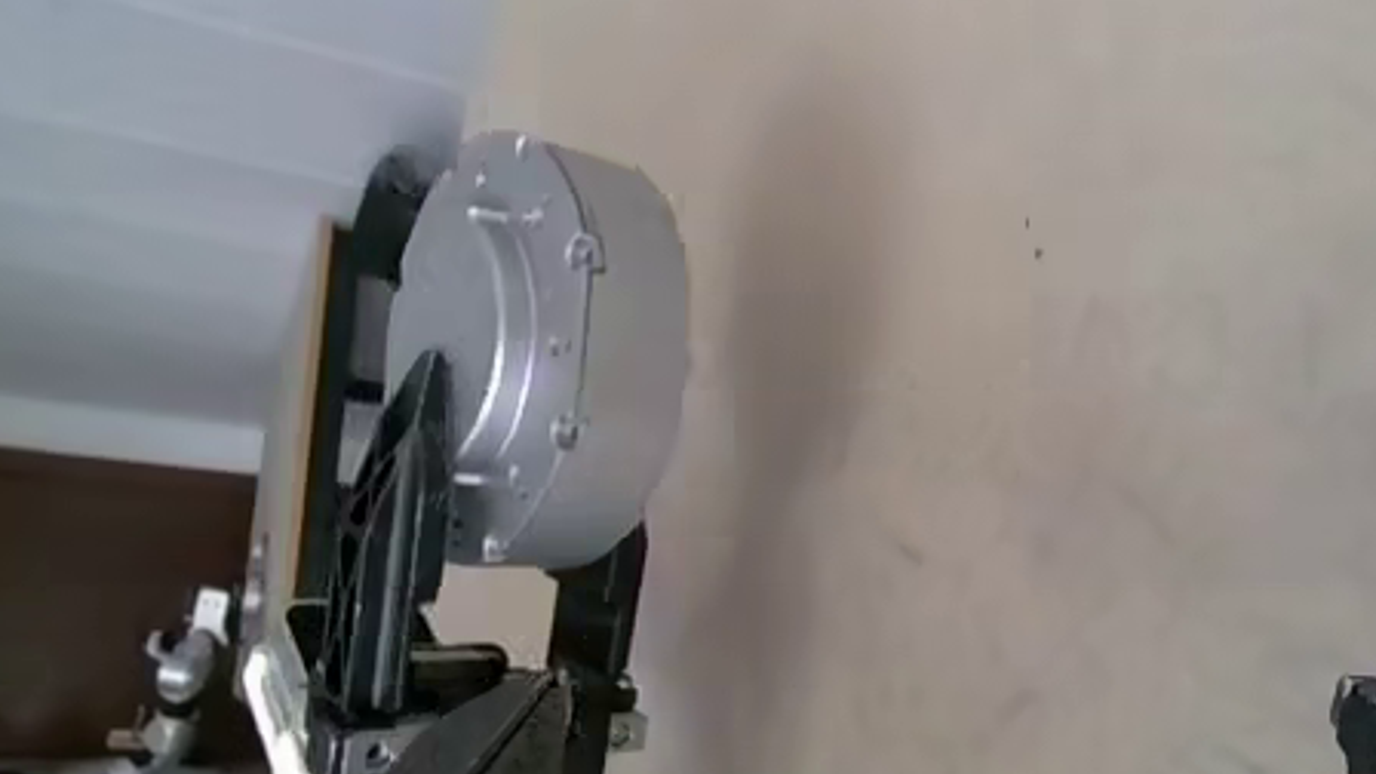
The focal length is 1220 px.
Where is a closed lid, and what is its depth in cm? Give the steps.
Position in the image: (480, 339)
Edges: (502, 562), (570, 153)
Span in the image = √((570 - 502)² + (562 - 153)²) = 415 px
Actual span ≈ 7.9 cm
Depth = focal length × actual span / span in the image = 1220 × 7.9 / 415 = 23.2 cm
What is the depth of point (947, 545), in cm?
24.5
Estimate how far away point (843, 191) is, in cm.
29.5
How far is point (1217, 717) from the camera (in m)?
0.181
